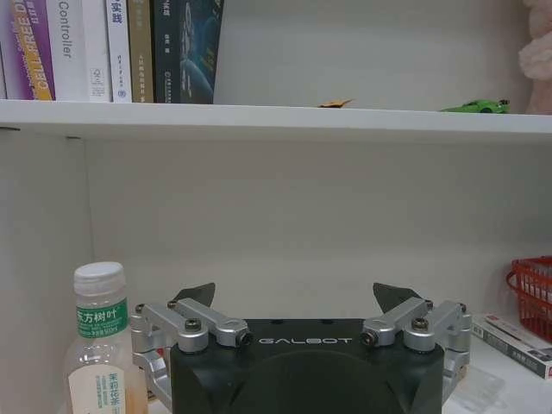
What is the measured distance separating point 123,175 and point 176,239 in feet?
0.412

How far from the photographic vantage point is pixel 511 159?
61.7 centimetres

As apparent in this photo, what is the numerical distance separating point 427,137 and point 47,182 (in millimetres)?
454

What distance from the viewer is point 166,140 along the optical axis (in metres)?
0.492

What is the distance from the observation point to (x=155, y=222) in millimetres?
532

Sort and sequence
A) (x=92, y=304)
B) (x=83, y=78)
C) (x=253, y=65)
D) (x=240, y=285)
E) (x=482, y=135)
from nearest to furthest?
1. (x=92, y=304)
2. (x=83, y=78)
3. (x=482, y=135)
4. (x=253, y=65)
5. (x=240, y=285)

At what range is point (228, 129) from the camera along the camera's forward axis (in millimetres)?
326

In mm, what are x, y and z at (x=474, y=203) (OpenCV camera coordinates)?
(362, -14, 618)

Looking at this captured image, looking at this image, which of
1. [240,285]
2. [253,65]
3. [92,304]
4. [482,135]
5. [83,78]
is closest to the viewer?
[92,304]

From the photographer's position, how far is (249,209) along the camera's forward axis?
55.4 cm

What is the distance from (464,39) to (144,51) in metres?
0.517

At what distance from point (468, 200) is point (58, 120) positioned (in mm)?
630

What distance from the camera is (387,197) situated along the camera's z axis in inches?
23.22

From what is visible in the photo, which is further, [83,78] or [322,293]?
[322,293]

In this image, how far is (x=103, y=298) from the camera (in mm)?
291

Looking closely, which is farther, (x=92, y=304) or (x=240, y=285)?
(x=240, y=285)

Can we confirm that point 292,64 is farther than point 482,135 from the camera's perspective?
Yes

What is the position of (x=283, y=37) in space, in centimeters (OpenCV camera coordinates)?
(1.0, -26.7, 51.7)

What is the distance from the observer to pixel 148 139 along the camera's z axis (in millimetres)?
468

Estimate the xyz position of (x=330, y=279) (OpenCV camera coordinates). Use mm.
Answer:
(94, 120, 595)

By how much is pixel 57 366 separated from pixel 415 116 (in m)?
0.483

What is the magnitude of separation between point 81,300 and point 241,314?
1.067 feet

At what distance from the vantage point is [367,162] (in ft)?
1.884
